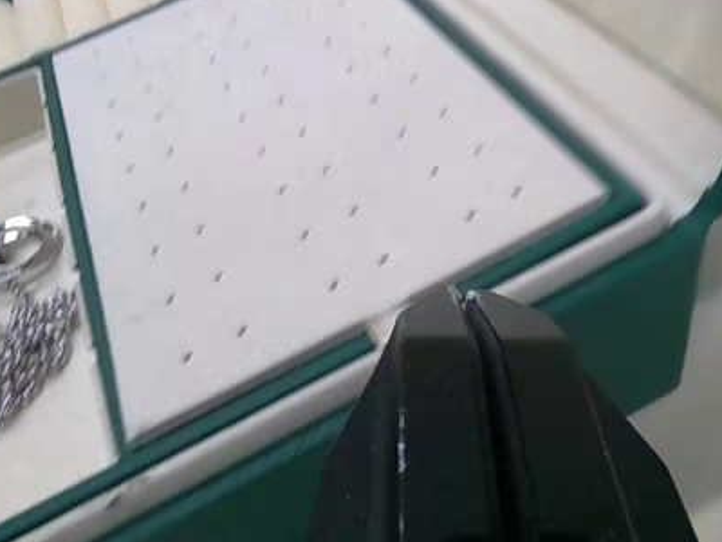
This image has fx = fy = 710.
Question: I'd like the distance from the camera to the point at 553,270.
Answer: Roughly 0.119 metres from the viewpoint.

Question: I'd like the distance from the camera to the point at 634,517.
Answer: Roughly 0.060 metres from the viewpoint.

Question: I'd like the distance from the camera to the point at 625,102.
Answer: Roughly 0.148 metres from the viewpoint.

